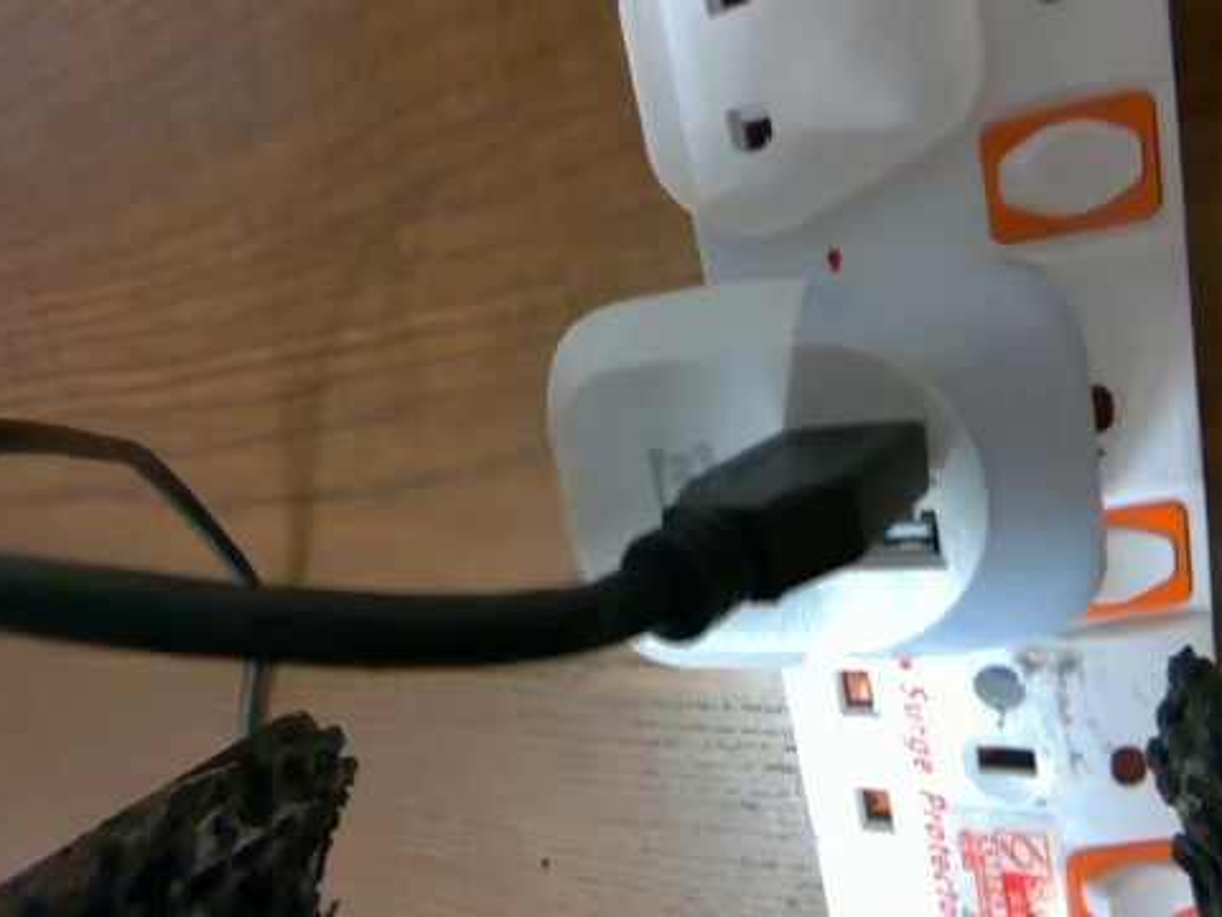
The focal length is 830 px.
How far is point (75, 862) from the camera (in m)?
0.064
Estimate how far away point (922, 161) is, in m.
0.106
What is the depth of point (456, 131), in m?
0.169
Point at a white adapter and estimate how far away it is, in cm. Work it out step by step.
Location: (803, 92)
Edge pixels: (642, 117), (968, 117)
Apparent span = 968 - 642 = 326 px
Actual span ≈ 4.5 cm
Distance = focal length * actual span / apparent span = 830 * 4.5 / 326 = 11.5 cm
